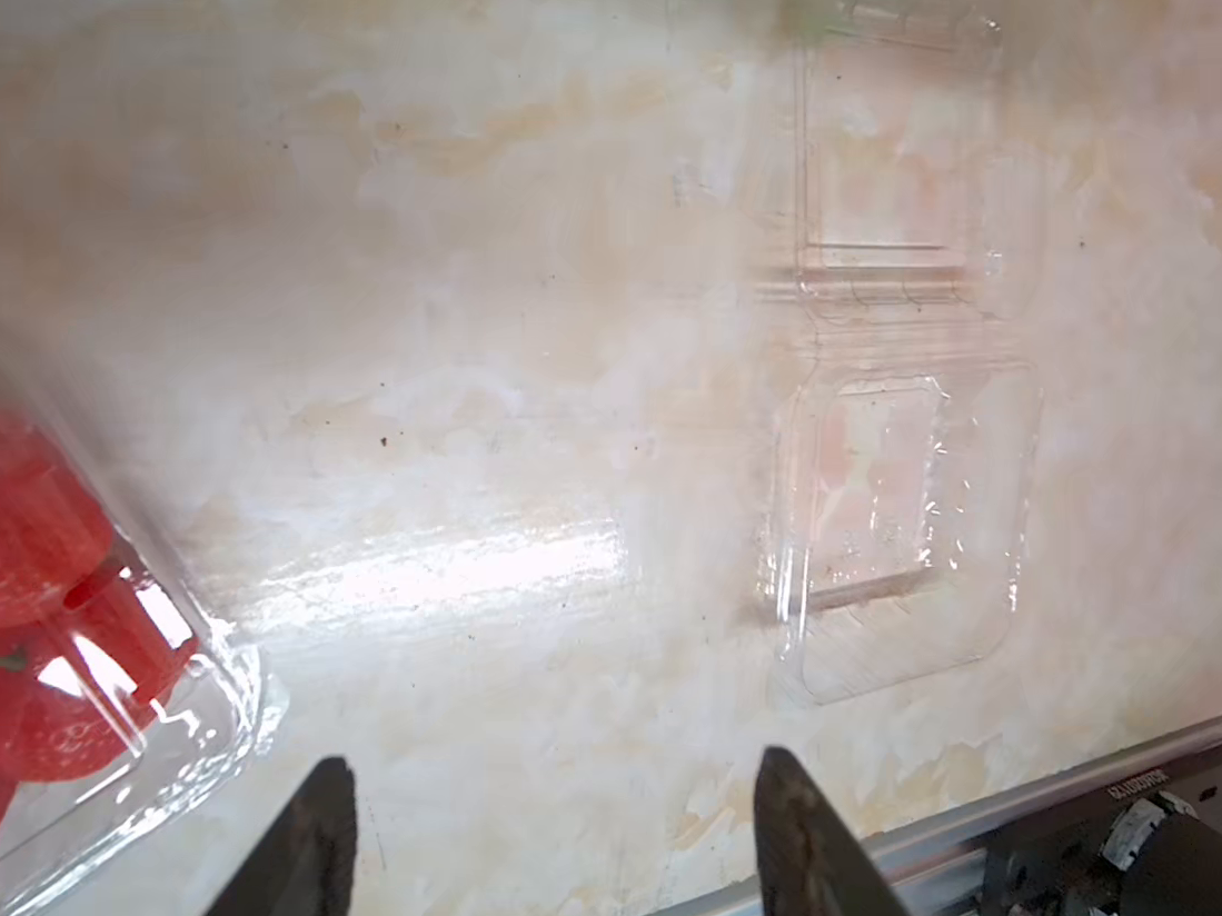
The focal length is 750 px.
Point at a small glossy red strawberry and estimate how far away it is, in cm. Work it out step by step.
Location: (49, 733)
Opposite edges: (42, 620), (120, 755)
Size in the image = √((120 − 42)² + (755 − 620)²) = 156 px
Real size ≈ 3.1 cm
Distance from the camera = focal length × real size ÷ size in the image = 750 × 3.1 ÷ 156 = 14.9 cm
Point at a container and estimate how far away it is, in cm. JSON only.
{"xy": [908, 422], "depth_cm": 26.9}
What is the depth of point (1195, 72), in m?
0.301
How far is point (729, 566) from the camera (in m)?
0.247
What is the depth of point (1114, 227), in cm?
29.7
